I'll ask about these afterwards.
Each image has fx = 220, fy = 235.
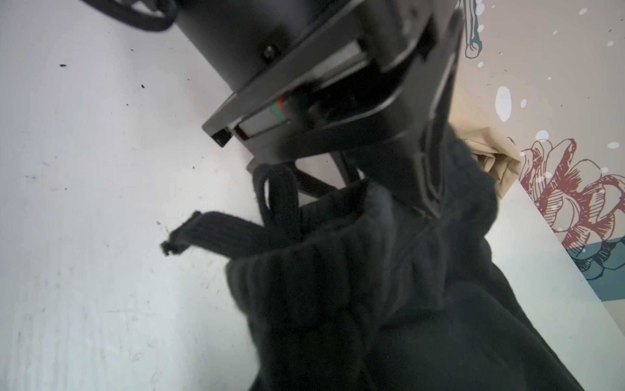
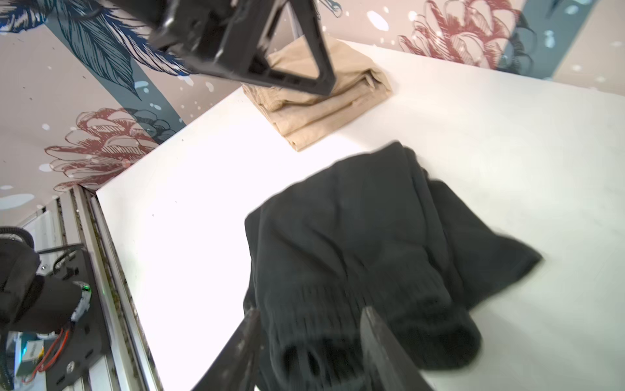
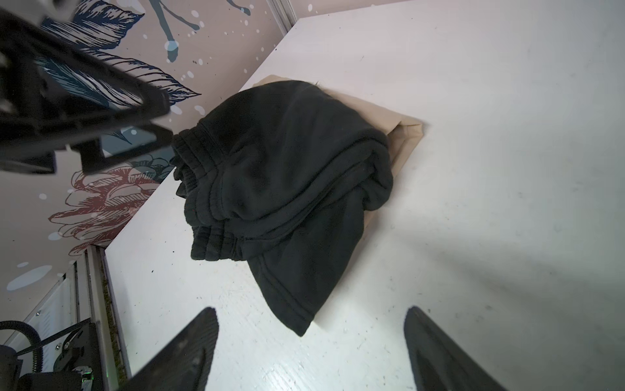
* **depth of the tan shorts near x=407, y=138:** 27 cm
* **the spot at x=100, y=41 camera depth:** 41 cm
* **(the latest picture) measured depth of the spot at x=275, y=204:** 21 cm
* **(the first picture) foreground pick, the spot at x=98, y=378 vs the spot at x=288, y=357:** the spot at x=288, y=357
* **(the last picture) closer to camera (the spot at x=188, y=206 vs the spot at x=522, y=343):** the spot at x=522, y=343
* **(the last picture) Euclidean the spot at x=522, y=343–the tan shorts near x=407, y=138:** 20 cm
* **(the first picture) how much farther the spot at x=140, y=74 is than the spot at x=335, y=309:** 11 cm
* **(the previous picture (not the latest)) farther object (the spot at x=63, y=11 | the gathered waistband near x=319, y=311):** the spot at x=63, y=11
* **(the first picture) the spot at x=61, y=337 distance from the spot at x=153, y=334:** 4 cm
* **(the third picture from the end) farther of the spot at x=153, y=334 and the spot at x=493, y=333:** the spot at x=493, y=333
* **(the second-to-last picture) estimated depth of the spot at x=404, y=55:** 52 cm
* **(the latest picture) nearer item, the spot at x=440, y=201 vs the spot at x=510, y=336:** the spot at x=510, y=336
